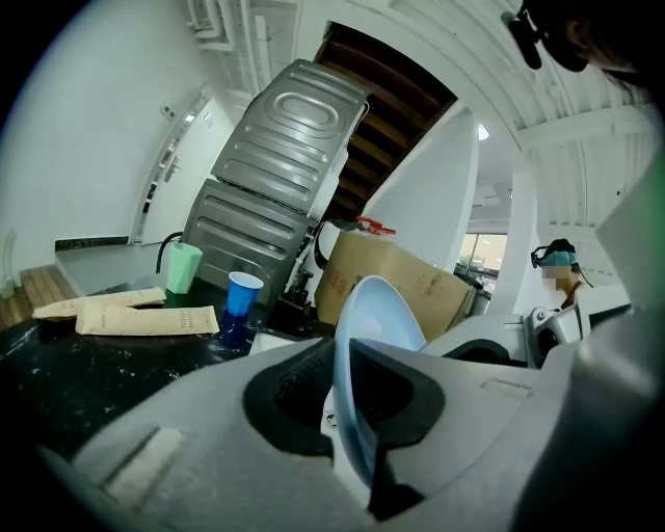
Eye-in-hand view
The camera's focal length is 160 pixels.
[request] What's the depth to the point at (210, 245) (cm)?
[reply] 54.2
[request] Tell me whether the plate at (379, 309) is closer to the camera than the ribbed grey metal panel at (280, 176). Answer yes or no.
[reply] Yes
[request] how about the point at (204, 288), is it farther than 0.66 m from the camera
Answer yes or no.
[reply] No
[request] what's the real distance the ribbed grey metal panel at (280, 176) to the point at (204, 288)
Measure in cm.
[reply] 49.3
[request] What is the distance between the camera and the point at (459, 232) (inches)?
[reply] 31.7
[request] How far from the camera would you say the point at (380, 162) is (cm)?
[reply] 156.1
